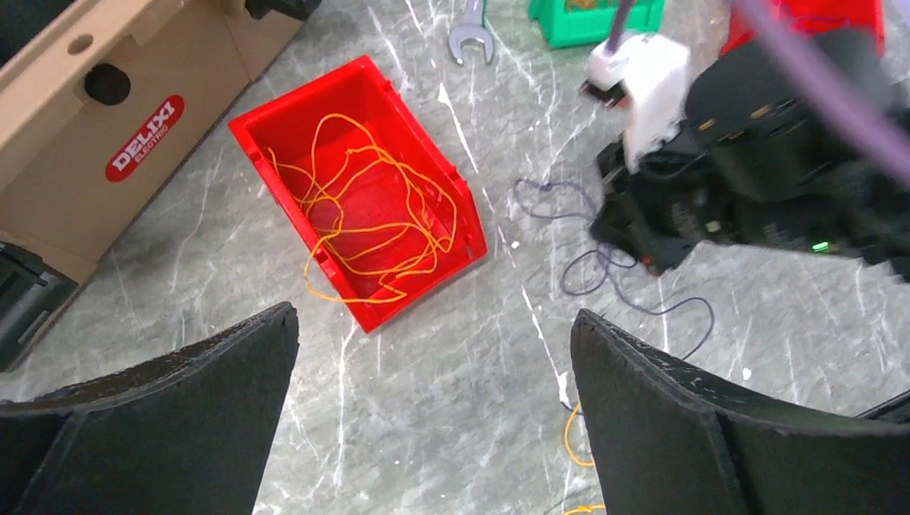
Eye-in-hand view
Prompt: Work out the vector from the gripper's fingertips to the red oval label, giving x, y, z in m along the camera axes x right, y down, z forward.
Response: (-0.209, -0.120, 0.189)

